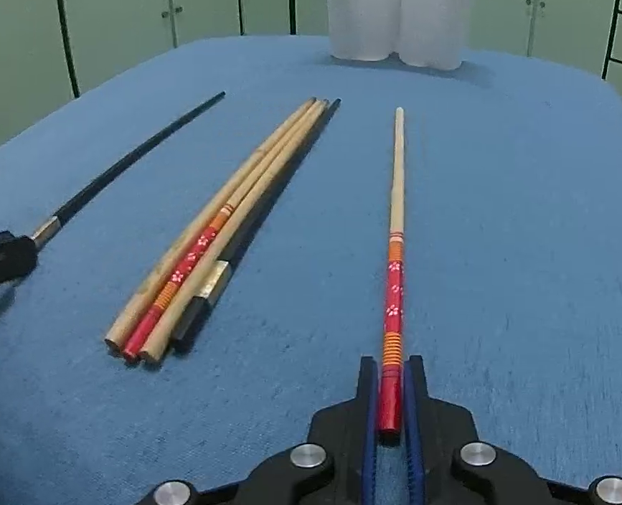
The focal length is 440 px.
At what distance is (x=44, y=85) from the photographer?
1247 millimetres

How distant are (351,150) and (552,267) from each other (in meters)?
0.14

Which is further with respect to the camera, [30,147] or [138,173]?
[30,147]

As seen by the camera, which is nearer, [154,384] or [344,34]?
[154,384]

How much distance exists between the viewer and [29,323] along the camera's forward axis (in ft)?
0.52

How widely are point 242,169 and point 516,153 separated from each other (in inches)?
6.42

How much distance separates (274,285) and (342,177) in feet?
0.28

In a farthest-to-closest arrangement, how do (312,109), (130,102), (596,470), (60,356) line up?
(130,102)
(312,109)
(60,356)
(596,470)

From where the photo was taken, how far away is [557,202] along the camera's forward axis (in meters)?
0.20

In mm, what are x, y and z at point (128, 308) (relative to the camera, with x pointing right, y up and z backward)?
(-68, -20, -152)

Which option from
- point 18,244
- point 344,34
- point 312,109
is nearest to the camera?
point 18,244

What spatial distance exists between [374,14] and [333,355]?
377 mm

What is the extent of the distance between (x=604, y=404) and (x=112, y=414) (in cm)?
15.6

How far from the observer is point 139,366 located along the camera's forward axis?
0.14 m

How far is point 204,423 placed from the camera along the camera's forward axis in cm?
12.2

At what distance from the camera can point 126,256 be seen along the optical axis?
189mm

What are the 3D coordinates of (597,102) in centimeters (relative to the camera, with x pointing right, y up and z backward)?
(26.2, 14.4, -33.1)

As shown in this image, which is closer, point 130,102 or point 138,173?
point 138,173

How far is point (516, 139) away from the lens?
26.1cm

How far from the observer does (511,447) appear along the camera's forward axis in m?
0.10

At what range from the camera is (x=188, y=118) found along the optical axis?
1.036 ft

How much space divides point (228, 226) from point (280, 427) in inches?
3.80

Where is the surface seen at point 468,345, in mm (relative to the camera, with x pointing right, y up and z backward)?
(51, -31, -136)
